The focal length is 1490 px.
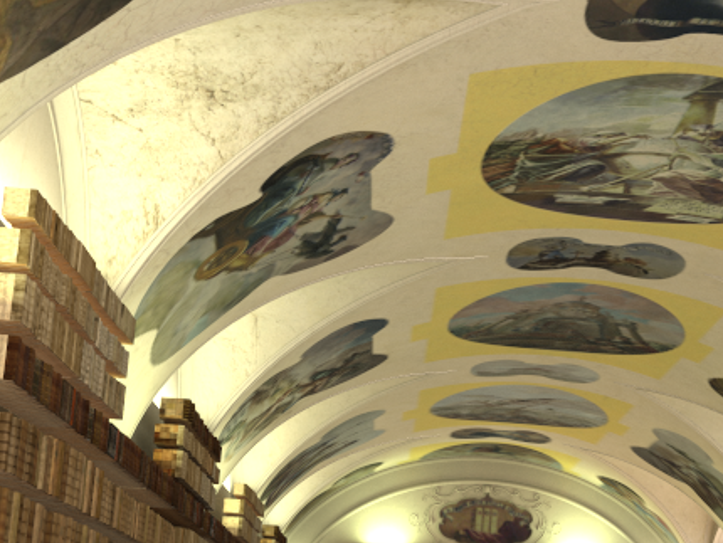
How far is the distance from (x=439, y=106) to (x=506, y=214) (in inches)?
161

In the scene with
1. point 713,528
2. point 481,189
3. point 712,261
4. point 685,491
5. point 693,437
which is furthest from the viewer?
point 713,528

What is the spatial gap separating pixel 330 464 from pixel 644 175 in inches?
806

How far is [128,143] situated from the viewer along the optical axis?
1349 cm

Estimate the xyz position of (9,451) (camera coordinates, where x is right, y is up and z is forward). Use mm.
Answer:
(-2210, -1149, 9717)

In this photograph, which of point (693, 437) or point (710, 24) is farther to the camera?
point (693, 437)

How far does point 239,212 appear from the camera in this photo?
14.8 m

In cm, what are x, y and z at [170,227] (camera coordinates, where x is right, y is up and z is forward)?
(-169, 38, 1382)

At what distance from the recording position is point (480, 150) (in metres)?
15.8

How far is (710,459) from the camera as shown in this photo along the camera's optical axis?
29.5 m

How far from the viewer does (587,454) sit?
35473mm

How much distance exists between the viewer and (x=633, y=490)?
120ft

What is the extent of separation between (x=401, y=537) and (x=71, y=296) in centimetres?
2832

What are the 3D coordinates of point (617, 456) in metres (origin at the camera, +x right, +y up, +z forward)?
(5.95, -4.29, 34.16)

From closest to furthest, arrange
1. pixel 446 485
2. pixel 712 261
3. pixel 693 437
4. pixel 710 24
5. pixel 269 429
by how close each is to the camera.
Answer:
pixel 710 24 → pixel 712 261 → pixel 269 429 → pixel 693 437 → pixel 446 485

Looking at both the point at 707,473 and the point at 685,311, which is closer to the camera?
the point at 685,311

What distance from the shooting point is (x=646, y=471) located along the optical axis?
3539cm

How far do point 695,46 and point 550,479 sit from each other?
2673 cm

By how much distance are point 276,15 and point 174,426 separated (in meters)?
6.69

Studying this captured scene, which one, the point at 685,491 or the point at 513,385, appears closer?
the point at 513,385

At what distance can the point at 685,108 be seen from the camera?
14.8 metres

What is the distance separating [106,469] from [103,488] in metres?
1.15

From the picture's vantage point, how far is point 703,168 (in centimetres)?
1633
